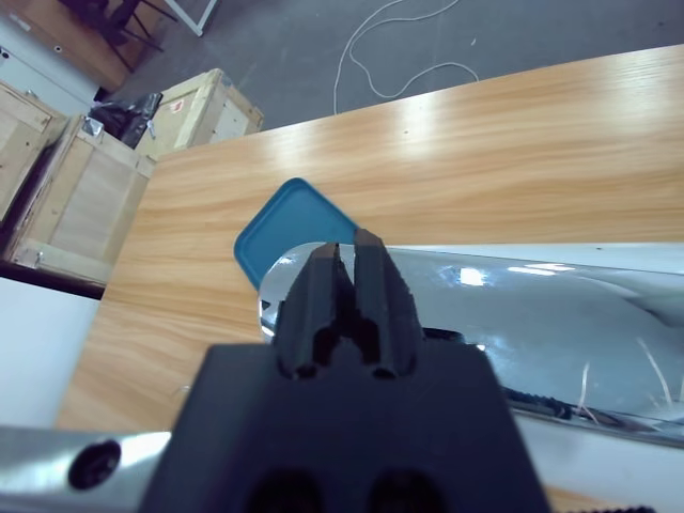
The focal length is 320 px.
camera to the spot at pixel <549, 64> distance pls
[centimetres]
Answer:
114 centimetres.
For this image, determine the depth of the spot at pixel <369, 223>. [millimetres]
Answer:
399 millimetres.
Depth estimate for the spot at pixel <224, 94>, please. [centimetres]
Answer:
113 centimetres.
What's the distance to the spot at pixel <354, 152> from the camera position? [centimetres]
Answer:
44 centimetres.
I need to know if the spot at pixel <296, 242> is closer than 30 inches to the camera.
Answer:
Yes.
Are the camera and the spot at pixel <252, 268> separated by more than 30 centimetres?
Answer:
Yes.
